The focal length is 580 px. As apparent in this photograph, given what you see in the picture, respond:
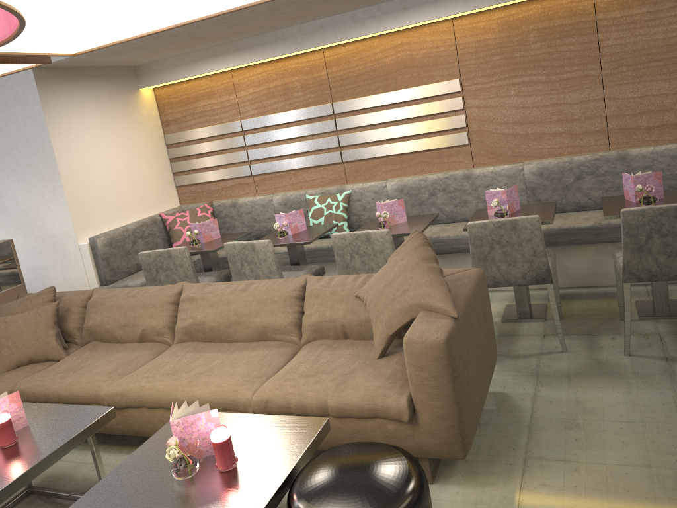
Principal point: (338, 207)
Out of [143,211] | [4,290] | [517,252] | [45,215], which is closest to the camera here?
[517,252]

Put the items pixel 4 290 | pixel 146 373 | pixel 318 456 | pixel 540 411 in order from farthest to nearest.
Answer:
pixel 4 290 > pixel 146 373 > pixel 540 411 > pixel 318 456

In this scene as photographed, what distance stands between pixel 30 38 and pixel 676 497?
2.71 meters

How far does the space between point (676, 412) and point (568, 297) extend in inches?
57.1

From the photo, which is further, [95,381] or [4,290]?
[4,290]

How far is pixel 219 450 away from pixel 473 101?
333 centimetres

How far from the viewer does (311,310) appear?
9.31 ft

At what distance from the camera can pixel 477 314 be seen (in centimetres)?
250

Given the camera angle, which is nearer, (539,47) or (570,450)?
(570,450)

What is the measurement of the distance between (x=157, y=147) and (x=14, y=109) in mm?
1290

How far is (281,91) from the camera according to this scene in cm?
502

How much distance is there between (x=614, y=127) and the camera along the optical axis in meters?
4.11

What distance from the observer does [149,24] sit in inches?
85.7

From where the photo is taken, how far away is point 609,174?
13.2 ft

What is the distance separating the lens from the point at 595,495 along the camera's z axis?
6.71ft

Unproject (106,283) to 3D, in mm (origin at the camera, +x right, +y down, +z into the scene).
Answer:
(-1817, 590, 4570)

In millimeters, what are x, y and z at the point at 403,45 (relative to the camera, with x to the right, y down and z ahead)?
(506, -1258, 4540)

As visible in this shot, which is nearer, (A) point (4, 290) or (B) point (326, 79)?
(A) point (4, 290)

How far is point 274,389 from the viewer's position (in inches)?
95.9

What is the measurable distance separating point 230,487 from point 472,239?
184 cm

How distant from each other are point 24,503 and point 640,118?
425 centimetres

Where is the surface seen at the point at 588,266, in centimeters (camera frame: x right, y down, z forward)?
(168, 39, 394)

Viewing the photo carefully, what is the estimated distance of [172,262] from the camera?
398cm
